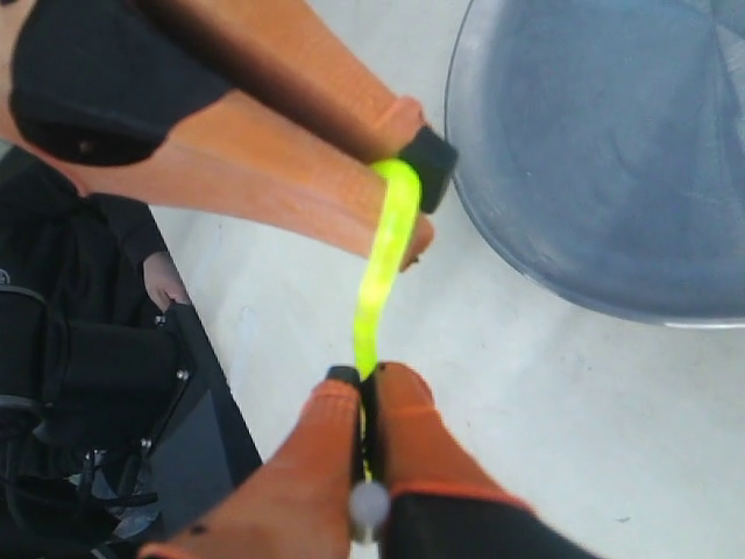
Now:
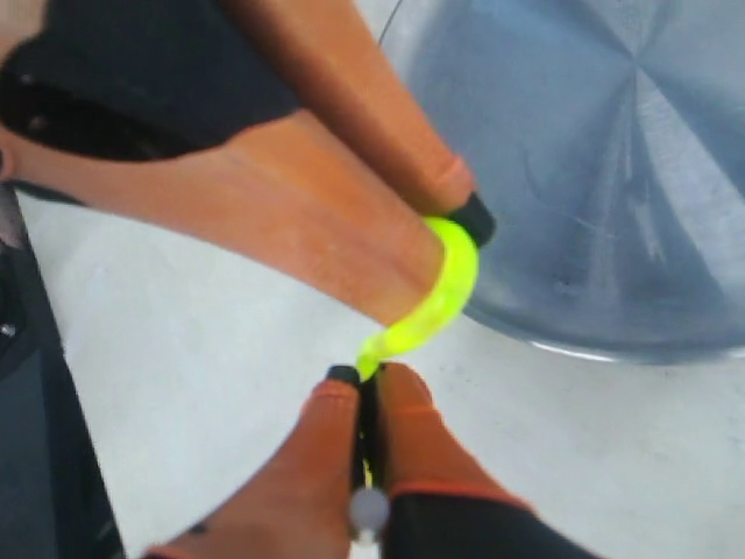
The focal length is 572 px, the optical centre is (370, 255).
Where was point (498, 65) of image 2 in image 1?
[572, 53]
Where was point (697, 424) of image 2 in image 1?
out of view
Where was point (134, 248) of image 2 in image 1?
[271, 289]
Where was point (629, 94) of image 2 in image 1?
[712, 52]
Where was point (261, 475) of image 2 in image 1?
on the gripper
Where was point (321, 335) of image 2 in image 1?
[442, 344]
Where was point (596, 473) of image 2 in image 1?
[737, 446]
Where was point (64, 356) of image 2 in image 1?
[231, 393]
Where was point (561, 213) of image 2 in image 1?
[660, 187]
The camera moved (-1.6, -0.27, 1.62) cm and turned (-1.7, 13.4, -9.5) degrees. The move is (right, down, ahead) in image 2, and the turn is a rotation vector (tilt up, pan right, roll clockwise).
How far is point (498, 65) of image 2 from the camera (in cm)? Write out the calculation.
Same point in image 1: (572, 53)
Lens distortion: small
With the camera's turn undone = (572, 53) rotated by (1.7, -13.4, 9.5) degrees = (462, 70)
Parallax in x = 462 - 498 = -36 px
Pixels from centre = 462 - 370 = 92 px
Depth = (focal length * move right - pixels from centre * move ahead) / parallax = (572 * (-1.6) - 92 * 1.62) / (-36) = (-915.2 - 149.04) / (-36) = -1064.24 / (-36) = 29.6 cm
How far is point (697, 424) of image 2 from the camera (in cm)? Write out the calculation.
Same point in image 1: out of view, so can't triangulate
Depth by eye: about 19.7 cm
